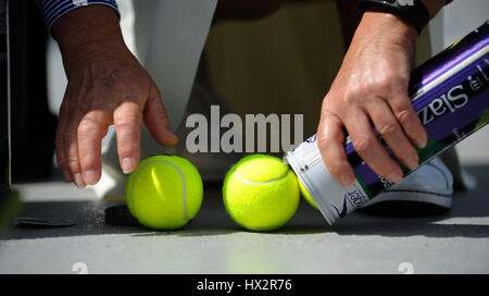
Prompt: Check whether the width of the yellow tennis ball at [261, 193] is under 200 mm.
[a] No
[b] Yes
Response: b

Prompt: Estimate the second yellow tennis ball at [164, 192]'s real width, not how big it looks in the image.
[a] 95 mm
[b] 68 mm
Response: b

